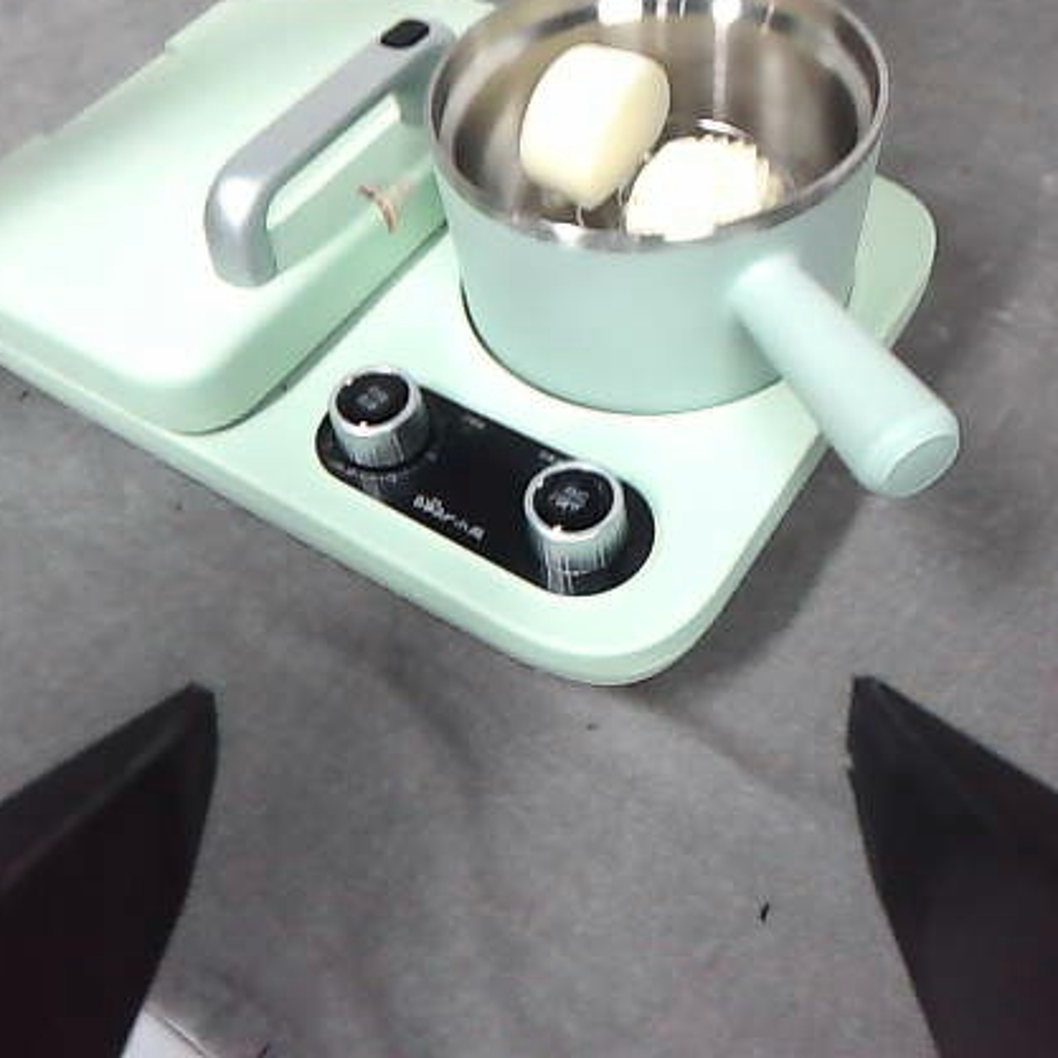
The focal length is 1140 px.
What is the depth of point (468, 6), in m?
0.523
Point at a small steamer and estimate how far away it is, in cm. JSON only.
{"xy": [650, 310], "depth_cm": 36.8}
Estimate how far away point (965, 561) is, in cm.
42.3
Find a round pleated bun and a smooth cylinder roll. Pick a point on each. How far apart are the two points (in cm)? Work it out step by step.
Round pleated bun: pixel (701, 189), depth ≈ 41.3 cm
Smooth cylinder roll: pixel (592, 120), depth ≈ 41.6 cm
Difference across the image ≈ 4.7 cm
Depth difference = 41.6 − 41.3 = 0.3 cm
Straight-line distance = √(difference across the image² + depth difference²) = √(4.7² + 0.3²) = 4.7 cm
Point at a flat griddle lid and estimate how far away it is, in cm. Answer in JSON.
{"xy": [130, 247], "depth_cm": 44.3}
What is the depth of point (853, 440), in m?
0.323
